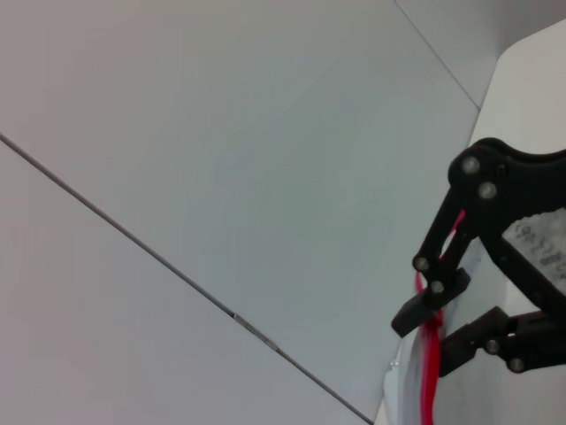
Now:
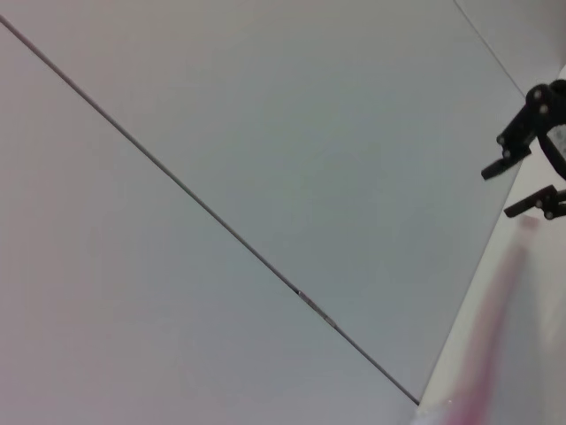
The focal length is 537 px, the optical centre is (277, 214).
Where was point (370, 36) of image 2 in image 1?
[302, 29]
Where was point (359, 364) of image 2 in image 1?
[305, 388]
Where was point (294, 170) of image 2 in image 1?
[223, 178]
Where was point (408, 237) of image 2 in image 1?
[352, 245]
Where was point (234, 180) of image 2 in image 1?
[153, 193]
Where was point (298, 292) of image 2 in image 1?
[233, 315]
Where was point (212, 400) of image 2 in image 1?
out of view
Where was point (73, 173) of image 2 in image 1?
out of view
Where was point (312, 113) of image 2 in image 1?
[241, 114]
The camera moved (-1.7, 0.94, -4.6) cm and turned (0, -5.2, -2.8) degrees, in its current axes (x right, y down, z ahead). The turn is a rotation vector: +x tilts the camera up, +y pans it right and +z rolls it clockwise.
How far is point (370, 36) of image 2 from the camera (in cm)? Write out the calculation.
Same point in image 1: (302, 29)
Lens distortion: small
Without the rotation = (302, 29) rotated by (0, 5.2, 2.8) degrees = (360, 30)
Shift in x = 360 - 370 = -10 px
Pixels from centre = 360 - 277 = 83 px
Depth = (focal length * move right - pixels from centre * move ahead) / shift = (537 * (-1.7) - 83 * (-4.6)) / (-10) = (-912.9 - (-381.8)) / (-10) = -531.1 / (-10) = 53.1 cm
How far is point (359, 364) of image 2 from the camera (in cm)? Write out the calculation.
Same point in image 1: (305, 388)
Lens distortion: small
Without the rotation = (305, 388) rotated by (0, 5.2, 2.8) degrees = (346, 392)
Shift in y = 392 - 364 = 28 px
Pixels from centre = 392 - 214 = 178 px
Depth = (focal length * move down - pixels from centre * move ahead) / shift = (537 * 0.94 - 178 * (-4.6)) / 28 = (504.78 - (-818.8)) / 28 = 1323.58 / 28 = 47.3 cm
